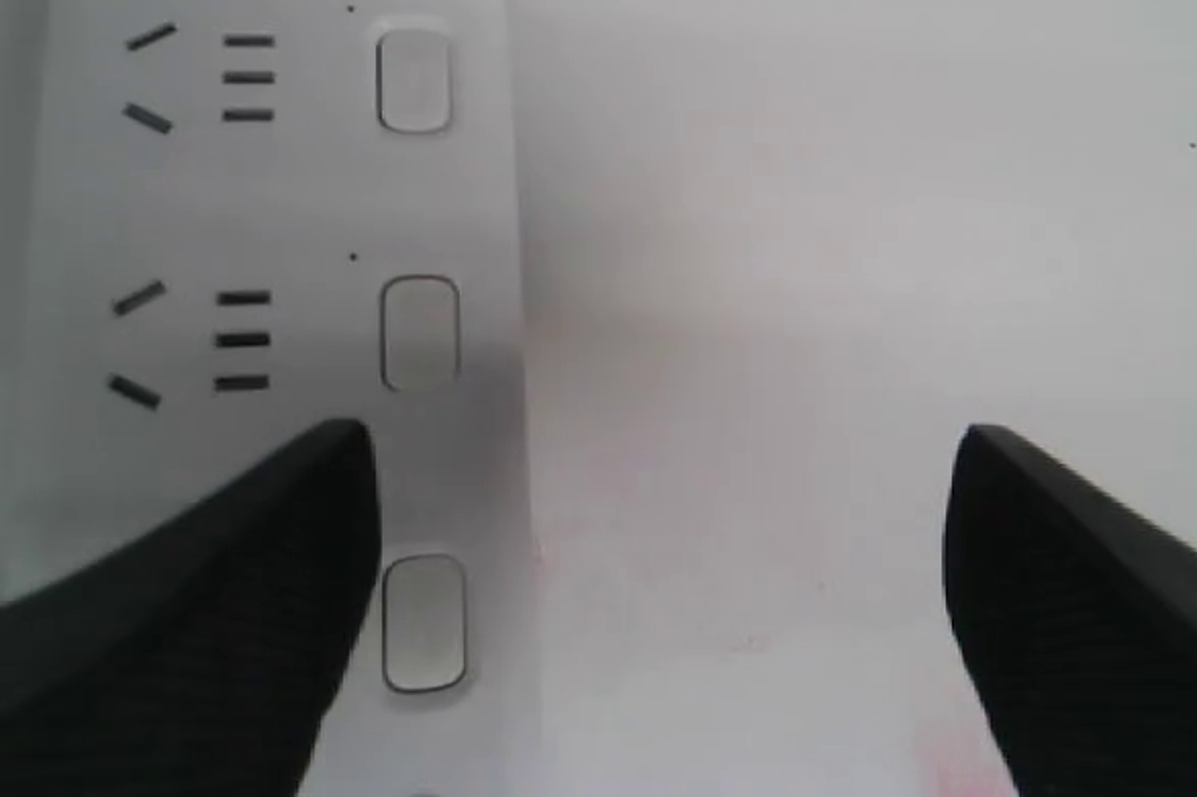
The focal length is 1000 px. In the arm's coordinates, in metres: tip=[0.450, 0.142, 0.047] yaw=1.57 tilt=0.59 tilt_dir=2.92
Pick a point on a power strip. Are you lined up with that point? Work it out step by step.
Power strip: pixel (274, 240)
Where the gripper would land: (600, 528)
Error right in the picture ~ -0.055 m
Error up in the picture ~ 0.044 m
Picture right, in the arm's axes = (cos(yaw), sin(yaw)) = (cos(1.57), sin(1.57)) = (0.001, 1.000)
Picture up, in the arm's axes = (-sin(yaw), cos(yaw)) = (-1.000, 0.001)
Move = error right * picture right + error up * picture up = -0.055 * (0.001, 1.000) + 0.044 * (-1.000, 0.001) = (-0.044, -0.055) m
Goal = tip + move = (0.450, 0.142) + (-0.044, -0.055) = (0.406, 0.087) m
Distance to move = sqrt((-0.044)**2 + (-0.055)**2) = 0.070 m
Lined up (within 0.02 m)? 0.070 >= 0.02, so no
